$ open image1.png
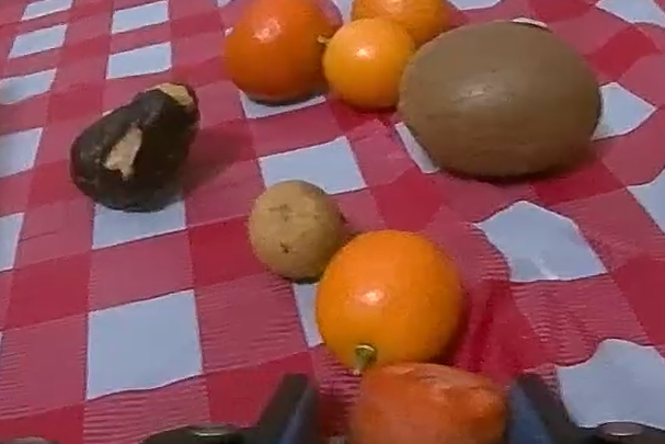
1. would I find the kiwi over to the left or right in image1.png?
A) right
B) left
A
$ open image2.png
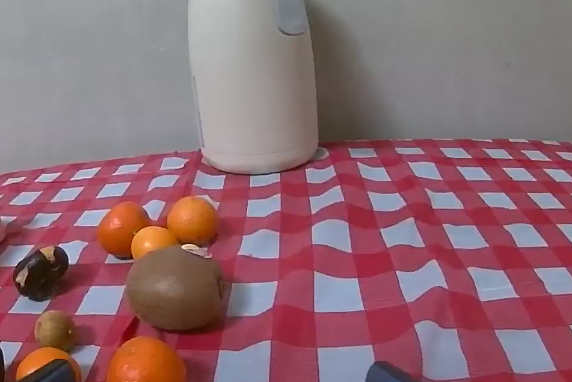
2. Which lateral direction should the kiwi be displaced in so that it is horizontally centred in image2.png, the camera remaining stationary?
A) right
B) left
A
